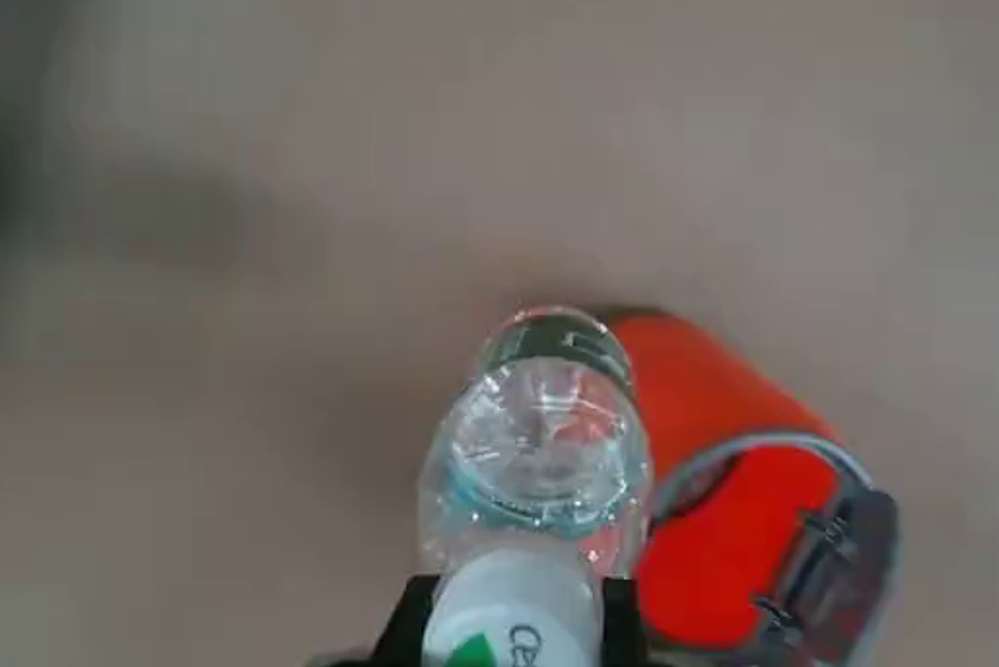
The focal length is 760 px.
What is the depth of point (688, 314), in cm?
59.8
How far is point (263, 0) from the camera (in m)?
0.456
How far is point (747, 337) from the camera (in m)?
0.618
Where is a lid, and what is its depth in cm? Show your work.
Location: (512, 638)
Opposite edges: (424, 652), (599, 652)
Span in pixels = 599 − 424 = 175 px
Physical span ≈ 2.9 cm
Distance from the camera = focal length × physical span ÷ span in pixels = 760 × 2.9 ÷ 175 = 12.6 cm
